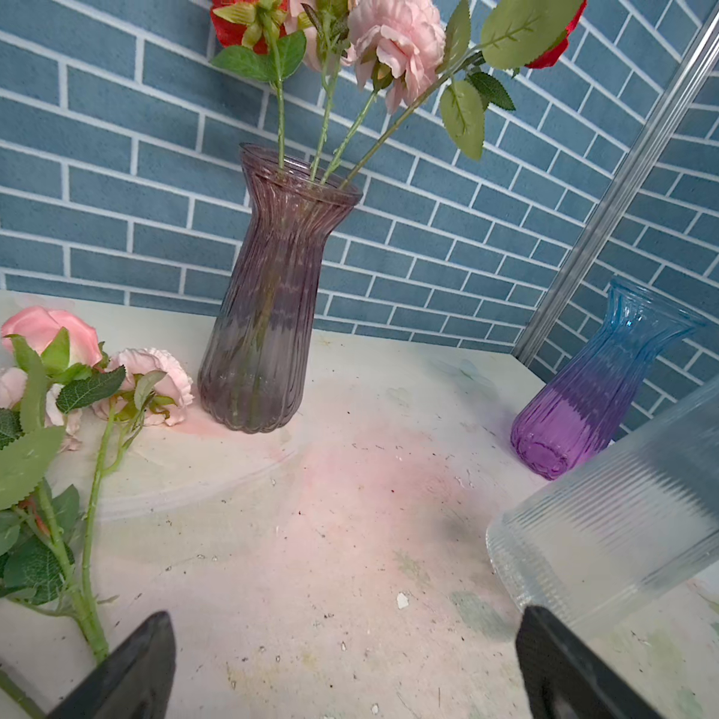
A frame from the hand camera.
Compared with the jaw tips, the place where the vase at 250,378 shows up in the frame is higher.
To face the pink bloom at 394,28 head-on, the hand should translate 3.5 cm right and 17.4 cm up.
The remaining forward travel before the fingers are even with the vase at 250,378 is 26.0 cm.
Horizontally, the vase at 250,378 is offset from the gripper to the left.
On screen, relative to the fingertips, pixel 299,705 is lower.
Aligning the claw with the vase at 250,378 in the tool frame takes 8.6 cm left and 7.0 cm down.
